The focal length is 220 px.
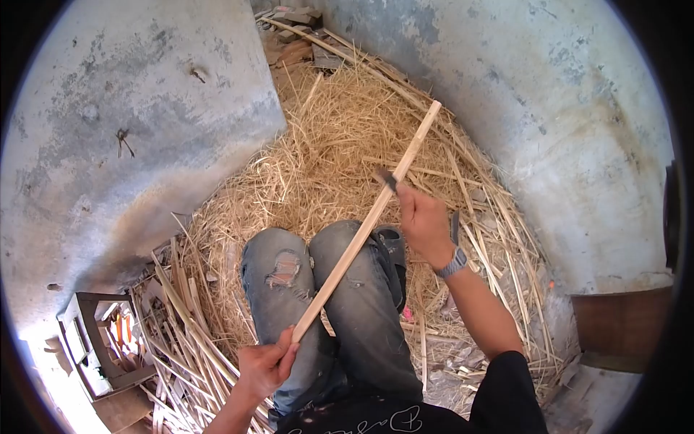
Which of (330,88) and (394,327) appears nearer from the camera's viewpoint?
(394,327)

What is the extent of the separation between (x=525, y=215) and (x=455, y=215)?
18.61 inches

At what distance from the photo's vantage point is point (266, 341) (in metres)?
0.326

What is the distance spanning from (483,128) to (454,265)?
80.8cm

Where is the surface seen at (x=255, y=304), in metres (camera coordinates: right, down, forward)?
(-0.136, 0.142, 0.325)

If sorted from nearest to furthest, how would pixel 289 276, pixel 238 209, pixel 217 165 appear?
pixel 289 276, pixel 217 165, pixel 238 209

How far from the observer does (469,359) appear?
2.252 ft

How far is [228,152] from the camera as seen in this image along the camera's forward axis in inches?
27.71

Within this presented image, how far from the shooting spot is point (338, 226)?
1.195 feet

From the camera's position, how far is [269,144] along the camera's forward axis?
80.3cm

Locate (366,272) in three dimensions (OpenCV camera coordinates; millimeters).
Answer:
(43, 86, 342)

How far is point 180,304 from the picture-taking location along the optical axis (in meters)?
0.696

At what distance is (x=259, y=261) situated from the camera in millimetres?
314

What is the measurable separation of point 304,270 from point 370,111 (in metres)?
0.745

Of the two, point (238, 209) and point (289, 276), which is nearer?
point (289, 276)

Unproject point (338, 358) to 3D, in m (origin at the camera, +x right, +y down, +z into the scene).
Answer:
(-0.002, 0.320, 0.436)

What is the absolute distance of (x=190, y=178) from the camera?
658mm

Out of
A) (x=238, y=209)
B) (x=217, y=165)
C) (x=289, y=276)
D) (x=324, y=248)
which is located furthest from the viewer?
(x=238, y=209)

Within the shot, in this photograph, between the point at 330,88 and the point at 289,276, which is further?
the point at 330,88

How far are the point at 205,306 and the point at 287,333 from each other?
686mm

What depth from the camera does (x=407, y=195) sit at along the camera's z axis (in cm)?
32.9

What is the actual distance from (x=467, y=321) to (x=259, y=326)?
1.170 feet

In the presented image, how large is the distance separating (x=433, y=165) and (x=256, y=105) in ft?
2.307
